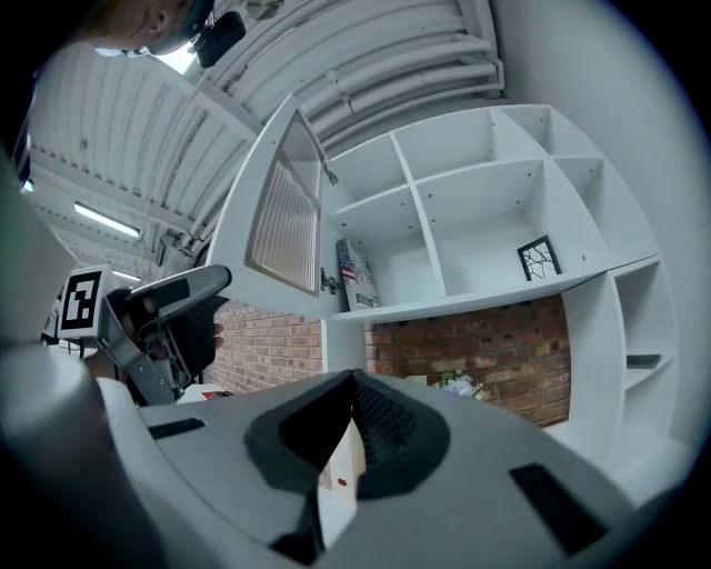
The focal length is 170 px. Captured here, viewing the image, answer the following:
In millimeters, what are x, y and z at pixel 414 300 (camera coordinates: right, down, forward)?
(202, 50, 553)

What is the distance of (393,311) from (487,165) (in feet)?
1.452

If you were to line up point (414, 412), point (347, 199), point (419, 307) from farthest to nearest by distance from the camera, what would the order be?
point (347, 199), point (419, 307), point (414, 412)

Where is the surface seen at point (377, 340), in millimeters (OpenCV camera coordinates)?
(84, 216, 640)

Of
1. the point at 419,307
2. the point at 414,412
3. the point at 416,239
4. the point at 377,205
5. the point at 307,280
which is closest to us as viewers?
the point at 414,412

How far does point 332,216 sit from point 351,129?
95.4cm

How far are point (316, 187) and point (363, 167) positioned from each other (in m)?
0.289

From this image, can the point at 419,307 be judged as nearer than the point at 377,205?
Yes

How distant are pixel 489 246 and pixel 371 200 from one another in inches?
16.55

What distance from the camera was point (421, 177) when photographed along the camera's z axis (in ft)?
2.160

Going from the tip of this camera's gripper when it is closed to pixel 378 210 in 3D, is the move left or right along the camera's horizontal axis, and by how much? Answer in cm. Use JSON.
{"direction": "right", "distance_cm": 7.5}

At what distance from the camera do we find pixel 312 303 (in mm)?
382

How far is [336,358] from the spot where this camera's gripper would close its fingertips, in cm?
34.1

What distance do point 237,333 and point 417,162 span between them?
1580 mm

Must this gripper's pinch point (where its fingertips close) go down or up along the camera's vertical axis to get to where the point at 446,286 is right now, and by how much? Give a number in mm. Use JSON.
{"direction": "up", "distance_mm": 52}

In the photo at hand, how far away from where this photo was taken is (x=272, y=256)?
299 mm

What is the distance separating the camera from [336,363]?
16.15 inches

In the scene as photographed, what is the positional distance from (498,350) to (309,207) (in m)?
0.734

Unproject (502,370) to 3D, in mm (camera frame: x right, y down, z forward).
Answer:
(482, 278, 410)

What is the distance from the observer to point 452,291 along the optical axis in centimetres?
50.1

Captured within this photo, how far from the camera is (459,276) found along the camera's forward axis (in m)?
0.501

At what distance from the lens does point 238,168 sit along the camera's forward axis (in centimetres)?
104.4

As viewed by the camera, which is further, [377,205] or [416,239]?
[416,239]

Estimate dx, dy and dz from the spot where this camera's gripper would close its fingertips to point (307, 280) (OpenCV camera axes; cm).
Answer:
(-10.6, -6.5, 27.3)

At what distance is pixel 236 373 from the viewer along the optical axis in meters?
1.032

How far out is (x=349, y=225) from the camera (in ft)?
1.767

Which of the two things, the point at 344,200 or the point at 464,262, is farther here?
the point at 344,200
